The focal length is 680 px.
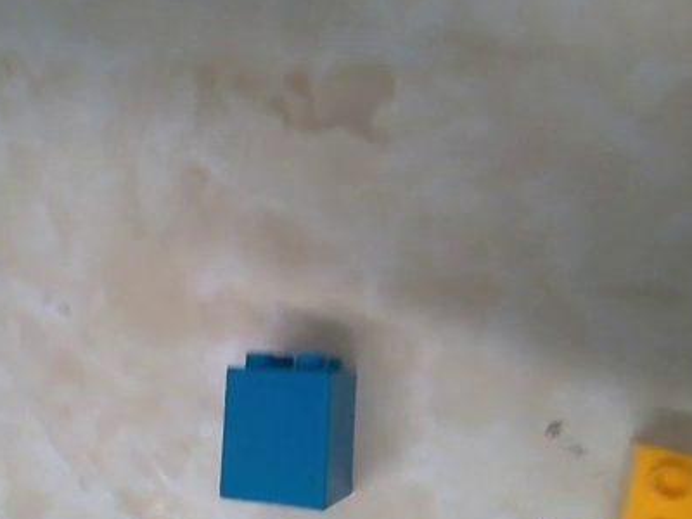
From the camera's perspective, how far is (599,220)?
20.9 cm

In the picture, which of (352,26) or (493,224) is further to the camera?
(352,26)

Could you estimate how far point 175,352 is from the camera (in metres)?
0.23

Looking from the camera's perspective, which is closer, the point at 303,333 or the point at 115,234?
the point at 303,333

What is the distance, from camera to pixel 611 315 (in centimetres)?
20.3

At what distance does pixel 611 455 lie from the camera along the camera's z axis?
197mm

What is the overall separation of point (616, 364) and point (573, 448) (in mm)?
27

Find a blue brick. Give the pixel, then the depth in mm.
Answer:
[288,431], 188 mm

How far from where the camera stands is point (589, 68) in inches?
8.56

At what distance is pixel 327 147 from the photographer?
23.4 centimetres

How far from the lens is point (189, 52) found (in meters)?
0.25

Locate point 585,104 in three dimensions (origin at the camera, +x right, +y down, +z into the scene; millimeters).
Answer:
(71, -46, 216)

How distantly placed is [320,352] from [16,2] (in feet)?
0.66

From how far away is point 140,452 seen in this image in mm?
231

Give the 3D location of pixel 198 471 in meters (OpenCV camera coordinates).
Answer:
(-0.051, 0.073, 0.225)

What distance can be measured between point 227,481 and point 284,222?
89 mm

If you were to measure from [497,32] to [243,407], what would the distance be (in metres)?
0.14

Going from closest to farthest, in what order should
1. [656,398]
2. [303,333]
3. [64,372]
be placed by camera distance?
[656,398], [303,333], [64,372]
